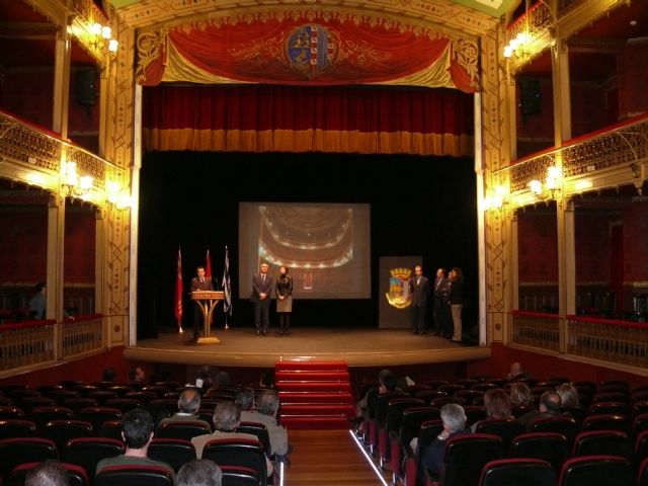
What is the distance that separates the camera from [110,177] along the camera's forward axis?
1280 cm

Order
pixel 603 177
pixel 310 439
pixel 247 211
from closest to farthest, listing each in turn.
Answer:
pixel 310 439, pixel 603 177, pixel 247 211

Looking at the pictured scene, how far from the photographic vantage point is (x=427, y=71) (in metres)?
13.2

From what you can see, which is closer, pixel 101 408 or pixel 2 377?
pixel 101 408

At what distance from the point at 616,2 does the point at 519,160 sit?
11.4ft

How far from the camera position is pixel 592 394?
7.34m

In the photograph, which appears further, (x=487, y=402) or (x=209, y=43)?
(x=209, y=43)

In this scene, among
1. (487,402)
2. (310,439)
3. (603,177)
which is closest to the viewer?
(487,402)

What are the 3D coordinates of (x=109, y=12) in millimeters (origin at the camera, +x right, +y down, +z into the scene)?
(-4224, -4543, 12891)

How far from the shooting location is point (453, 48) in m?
13.6

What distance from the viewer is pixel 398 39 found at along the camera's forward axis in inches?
521

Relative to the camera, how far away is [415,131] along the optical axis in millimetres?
14305

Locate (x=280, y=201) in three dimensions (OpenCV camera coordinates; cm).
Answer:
(-109, -104, 1658)

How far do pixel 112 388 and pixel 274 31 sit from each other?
8.13 metres

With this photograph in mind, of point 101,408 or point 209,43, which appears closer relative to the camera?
point 101,408

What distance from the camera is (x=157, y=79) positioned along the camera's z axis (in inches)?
512

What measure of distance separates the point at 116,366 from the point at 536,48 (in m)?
10.3

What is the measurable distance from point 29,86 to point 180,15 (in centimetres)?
356

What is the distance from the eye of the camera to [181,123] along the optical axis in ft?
45.9

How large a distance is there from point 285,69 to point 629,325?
7763 mm

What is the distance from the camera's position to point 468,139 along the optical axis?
14492 mm

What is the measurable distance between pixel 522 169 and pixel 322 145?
4.18 m

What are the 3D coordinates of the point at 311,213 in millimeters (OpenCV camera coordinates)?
(-319, -753, 16469)
